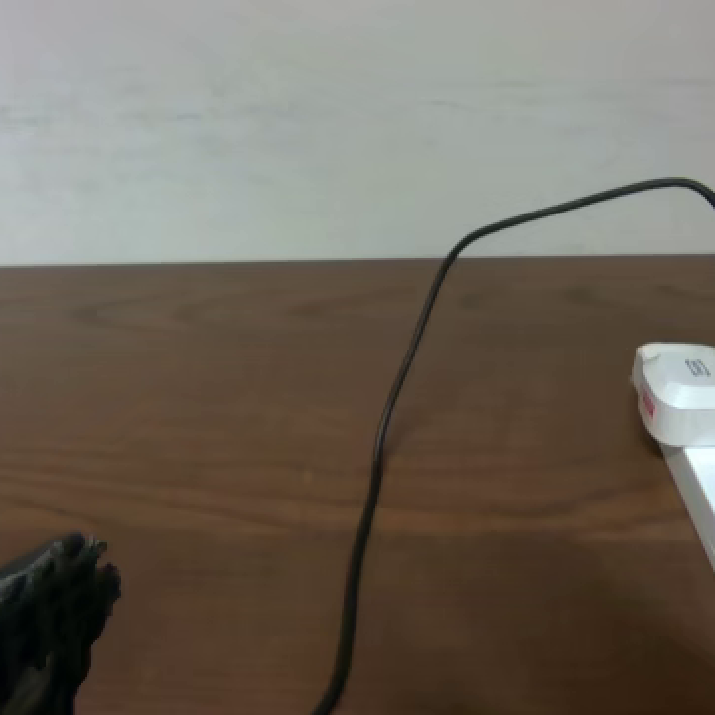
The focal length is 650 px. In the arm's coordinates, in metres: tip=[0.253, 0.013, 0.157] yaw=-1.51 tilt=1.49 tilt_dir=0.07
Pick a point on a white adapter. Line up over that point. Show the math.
White adapter: at (708, 404)
Going straight down, the gripper lands: below the picture
Gap right in the picture ~ 0.141 m
Gap up in the picture ~ 0.205 m
Picture right, in the arm's axes = (cos(yaw), sin(yaw)) = (cos(-1.51), sin(-1.51)) = (0.061, -0.998)
Picture up, in the arm's axes = (-sin(yaw), cos(yaw)) = (0.998, 0.061)
Move = gap right * picture right + gap up * picture up = 0.141 * (0.061, -0.998) + 0.205 * (0.998, 0.061) = (0.213, -0.128) m
New position = tip + move = (0.253, 0.013) + (0.213, -0.128) = (0.466, -0.115) m
Length of the move = sqrt(0.213**2 + (-0.128)**2) = 0.249 m
Lined up before the move (within 0.02 m)? 0.249 >= 0.02, so no
